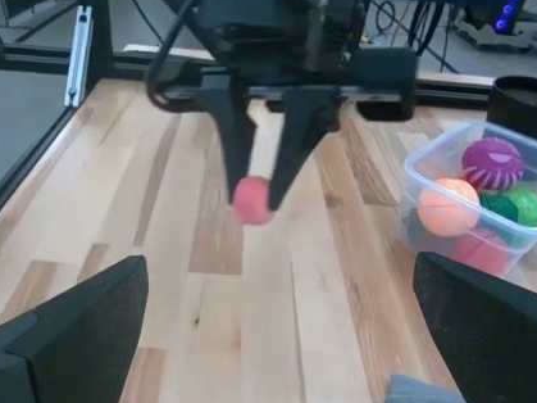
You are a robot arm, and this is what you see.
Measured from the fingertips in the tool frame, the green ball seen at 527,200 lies 10.3 in right, 3.4 in down and 10.8 in forward.
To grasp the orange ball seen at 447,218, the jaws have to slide right.
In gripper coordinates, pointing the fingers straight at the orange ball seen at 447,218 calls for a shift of 6.2 in right and 3.2 in down.
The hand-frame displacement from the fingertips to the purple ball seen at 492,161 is 9.2 in right, 2.2 in down and 11.8 in forward.
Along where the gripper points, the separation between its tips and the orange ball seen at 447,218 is 8.6 in.
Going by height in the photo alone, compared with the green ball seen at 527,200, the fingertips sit lower.
